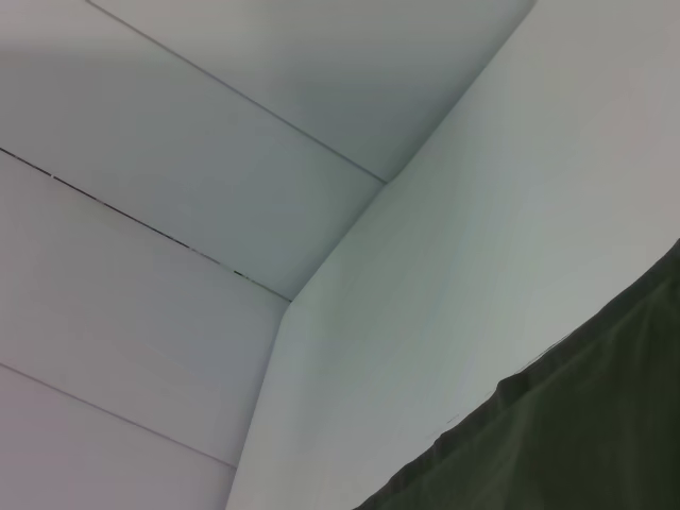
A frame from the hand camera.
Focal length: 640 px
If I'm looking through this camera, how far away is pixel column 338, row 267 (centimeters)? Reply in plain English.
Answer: Estimated at 111.5 cm.
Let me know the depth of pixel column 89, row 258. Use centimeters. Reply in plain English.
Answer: Roughly 115.3 cm.
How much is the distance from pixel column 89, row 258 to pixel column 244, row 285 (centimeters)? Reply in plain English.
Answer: They're about 29.5 cm apart.
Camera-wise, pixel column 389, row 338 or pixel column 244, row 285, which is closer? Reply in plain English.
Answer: Pixel column 389, row 338, by the look of it.
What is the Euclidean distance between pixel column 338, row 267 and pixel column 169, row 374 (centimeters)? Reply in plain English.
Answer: Somewhere around 34.2 cm.
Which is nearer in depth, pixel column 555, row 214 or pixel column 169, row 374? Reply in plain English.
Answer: Pretty sure it's pixel column 555, row 214.
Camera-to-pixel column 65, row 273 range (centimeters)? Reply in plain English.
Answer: Roughly 111.2 cm.
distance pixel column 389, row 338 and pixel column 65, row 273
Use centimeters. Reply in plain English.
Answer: Estimated: 65.1 cm.
